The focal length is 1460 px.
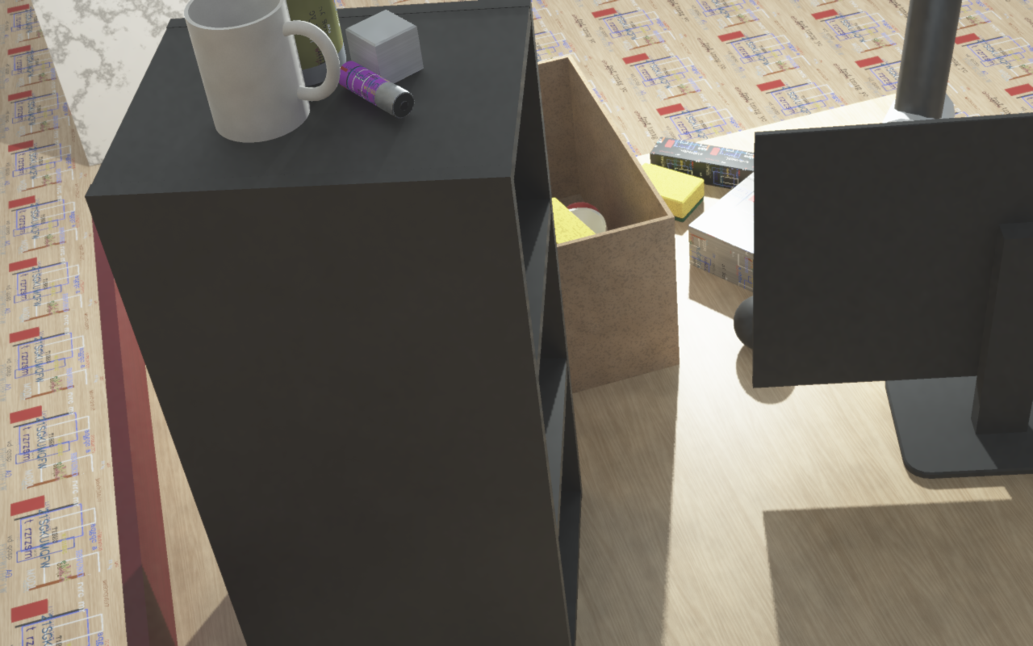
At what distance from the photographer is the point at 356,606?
1.348 meters

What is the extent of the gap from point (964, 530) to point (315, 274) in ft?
2.578

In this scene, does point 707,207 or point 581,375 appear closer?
point 581,375

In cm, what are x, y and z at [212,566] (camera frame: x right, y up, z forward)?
(-32.9, -26.3, 157.5)

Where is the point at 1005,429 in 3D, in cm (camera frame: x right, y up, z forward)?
(53.4, -11.7, 158.9)

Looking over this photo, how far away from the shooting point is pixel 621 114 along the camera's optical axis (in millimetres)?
3448

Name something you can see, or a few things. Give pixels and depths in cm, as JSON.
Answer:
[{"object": "battery", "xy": [376, 90], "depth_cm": 109.0}, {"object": "cube", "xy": [386, 46], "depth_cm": 110.5}]

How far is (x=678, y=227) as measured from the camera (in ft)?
6.378

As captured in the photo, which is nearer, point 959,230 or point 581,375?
point 959,230

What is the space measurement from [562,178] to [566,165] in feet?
0.068

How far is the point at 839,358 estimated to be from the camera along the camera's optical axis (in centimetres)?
156.2

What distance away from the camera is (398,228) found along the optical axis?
1.055 m

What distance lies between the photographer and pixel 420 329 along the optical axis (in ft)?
3.666

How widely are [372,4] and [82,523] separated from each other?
74.05 inches

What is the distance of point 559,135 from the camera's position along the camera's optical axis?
6.394 ft

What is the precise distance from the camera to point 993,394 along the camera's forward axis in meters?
1.555

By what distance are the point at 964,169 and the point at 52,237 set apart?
2.411m

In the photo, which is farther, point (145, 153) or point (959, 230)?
point (959, 230)
